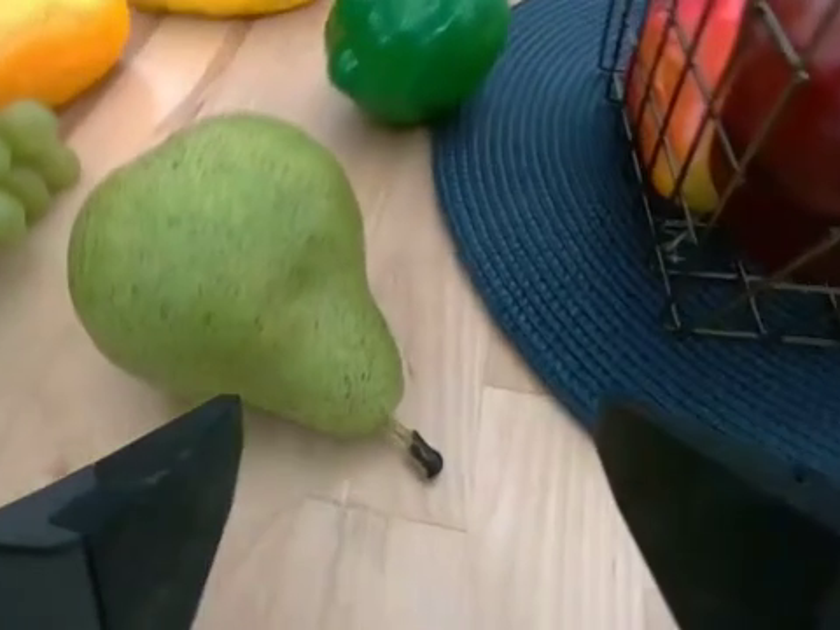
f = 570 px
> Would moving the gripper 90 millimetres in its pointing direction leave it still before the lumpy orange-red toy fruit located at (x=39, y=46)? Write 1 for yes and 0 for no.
1
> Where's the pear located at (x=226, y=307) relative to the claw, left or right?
Left
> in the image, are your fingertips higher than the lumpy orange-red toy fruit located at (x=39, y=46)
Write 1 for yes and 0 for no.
0
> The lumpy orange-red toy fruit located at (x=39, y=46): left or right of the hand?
Left
